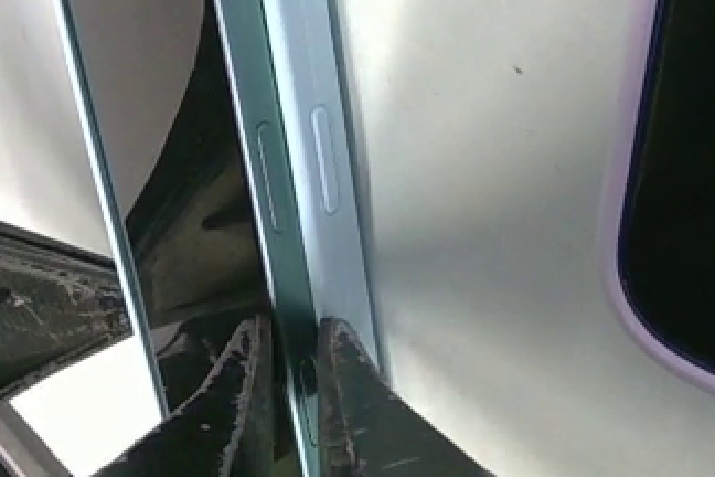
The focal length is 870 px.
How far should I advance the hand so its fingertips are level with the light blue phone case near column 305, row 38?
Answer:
Roughly 27 mm ahead of the tips.
